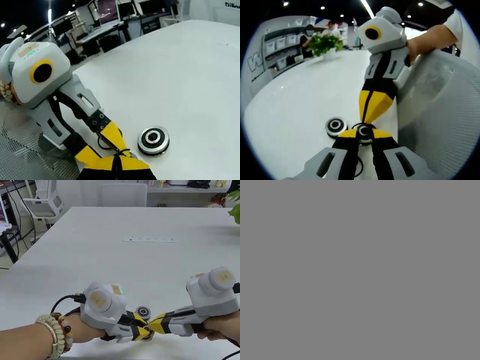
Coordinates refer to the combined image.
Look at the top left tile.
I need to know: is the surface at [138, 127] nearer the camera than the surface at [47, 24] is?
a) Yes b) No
a) Yes
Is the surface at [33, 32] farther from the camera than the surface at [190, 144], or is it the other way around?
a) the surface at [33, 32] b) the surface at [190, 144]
a) the surface at [33, 32]
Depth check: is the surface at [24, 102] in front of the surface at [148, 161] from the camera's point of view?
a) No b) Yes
b) Yes
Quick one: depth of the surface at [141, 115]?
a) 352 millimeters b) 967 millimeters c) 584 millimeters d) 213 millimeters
d) 213 millimeters
